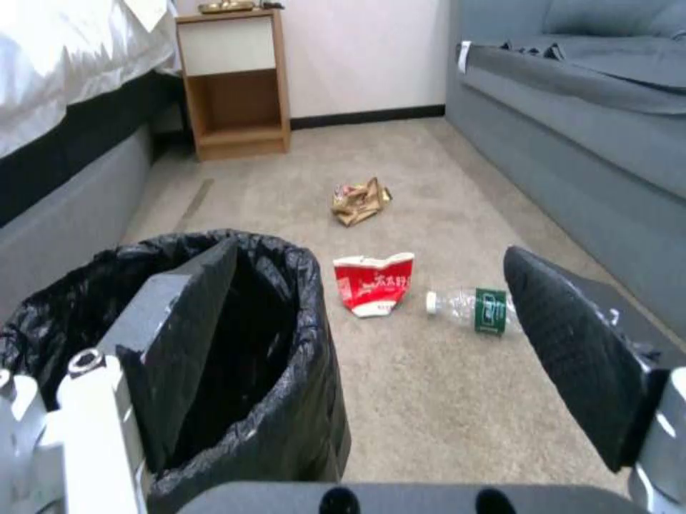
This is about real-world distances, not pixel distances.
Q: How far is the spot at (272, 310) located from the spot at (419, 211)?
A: I'd say 75.6 cm.
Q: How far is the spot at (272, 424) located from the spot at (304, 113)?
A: I'd say 172.4 cm.
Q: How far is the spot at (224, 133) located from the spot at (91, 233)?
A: I'd say 80.3 cm.
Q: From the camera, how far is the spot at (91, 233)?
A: Depth: 87.8 cm.
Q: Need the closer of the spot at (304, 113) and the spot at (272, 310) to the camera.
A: The spot at (272, 310) is closer.
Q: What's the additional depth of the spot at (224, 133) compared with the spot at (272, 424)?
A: Approximately 136.9 cm.
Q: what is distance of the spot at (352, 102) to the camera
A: Depth: 180.7 cm.
